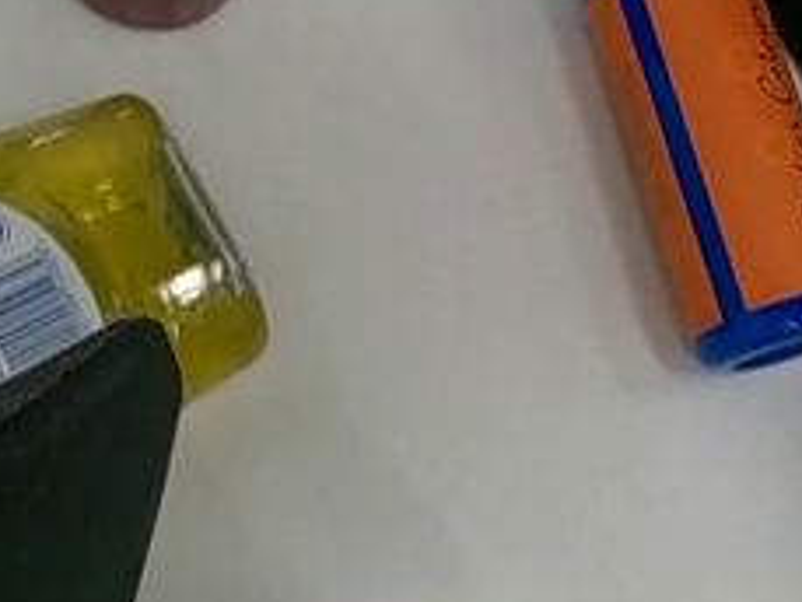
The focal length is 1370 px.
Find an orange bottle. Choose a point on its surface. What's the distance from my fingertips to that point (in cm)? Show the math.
Where the fingertips would meet: at (576, 369), depth ~ 14.9 cm
Orange bottle: at (733, 176), depth ~ 40.1 cm
Ahead = object depth - fingertip depth = 40.1 - 14.9 = 25.2 cm
Right of the fingertips ~ 4.3 cm
Down from the fingertips ~ -2.4 cm
Total distance = sqrt(ahead**2 + right**2 + down**2) = sqrt(25.2**2 + 4.3**2 + (-2.4)**2) = 25.7 cm
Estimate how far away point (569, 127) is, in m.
0.45
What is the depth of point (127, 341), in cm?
14.0
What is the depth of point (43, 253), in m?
0.34
